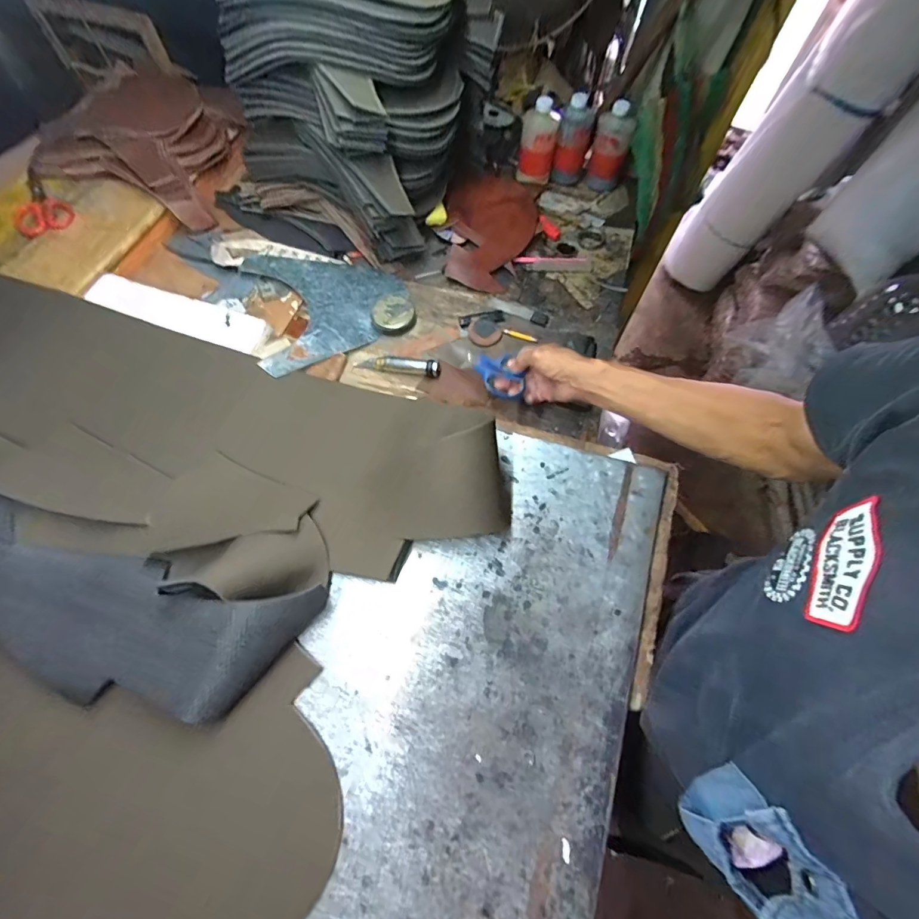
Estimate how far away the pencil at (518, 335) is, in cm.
75.6
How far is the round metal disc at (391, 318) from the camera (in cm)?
76.7
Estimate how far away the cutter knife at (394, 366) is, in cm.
72.6
